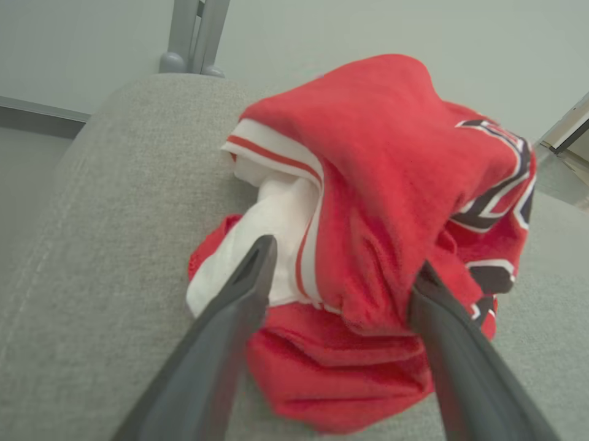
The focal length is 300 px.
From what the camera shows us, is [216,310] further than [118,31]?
No

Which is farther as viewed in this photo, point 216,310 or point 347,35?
point 347,35

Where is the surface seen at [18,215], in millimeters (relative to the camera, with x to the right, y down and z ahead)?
(-420, -8, 484)

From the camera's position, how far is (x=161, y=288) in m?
0.136

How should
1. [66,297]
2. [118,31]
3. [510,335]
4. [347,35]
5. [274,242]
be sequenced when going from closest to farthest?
[274,242] → [66,297] → [510,335] → [118,31] → [347,35]

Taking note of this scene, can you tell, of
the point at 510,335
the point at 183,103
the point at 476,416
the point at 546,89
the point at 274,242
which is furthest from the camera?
the point at 546,89

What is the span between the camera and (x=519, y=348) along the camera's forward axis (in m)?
0.169

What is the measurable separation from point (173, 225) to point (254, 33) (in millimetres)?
487

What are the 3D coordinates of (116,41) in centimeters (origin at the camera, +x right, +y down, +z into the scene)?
(-28.4, -28.9, 49.9)

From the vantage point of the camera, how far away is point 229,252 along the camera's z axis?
120 millimetres

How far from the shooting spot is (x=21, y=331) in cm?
12.4

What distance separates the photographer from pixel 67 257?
0.477ft

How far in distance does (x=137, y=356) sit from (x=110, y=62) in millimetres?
570

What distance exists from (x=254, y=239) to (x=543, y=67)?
915mm

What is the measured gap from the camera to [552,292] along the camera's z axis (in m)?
0.224

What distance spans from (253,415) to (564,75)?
3.346 feet

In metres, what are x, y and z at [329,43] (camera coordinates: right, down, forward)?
(0.066, -0.331, 0.553)

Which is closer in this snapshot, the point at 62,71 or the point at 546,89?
the point at 62,71

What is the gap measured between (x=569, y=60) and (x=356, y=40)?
0.577m

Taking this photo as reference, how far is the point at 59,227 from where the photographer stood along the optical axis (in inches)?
6.27

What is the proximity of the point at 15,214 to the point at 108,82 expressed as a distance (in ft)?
0.851

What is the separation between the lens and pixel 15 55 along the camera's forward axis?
48.7 cm

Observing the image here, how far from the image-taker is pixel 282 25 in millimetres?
519
